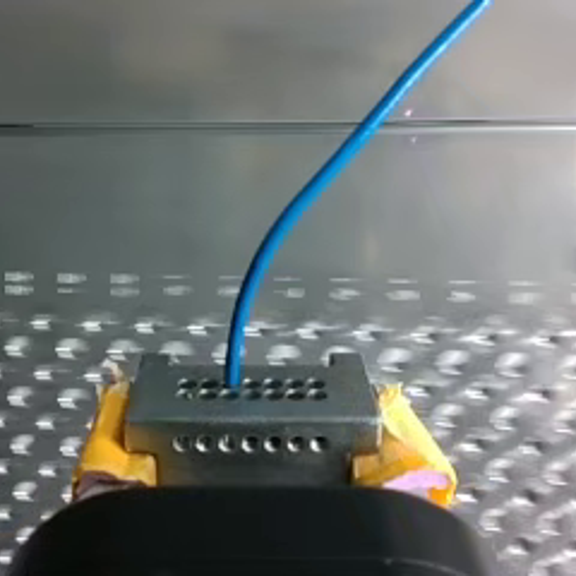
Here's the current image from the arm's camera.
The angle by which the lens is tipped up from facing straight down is 13 deg.
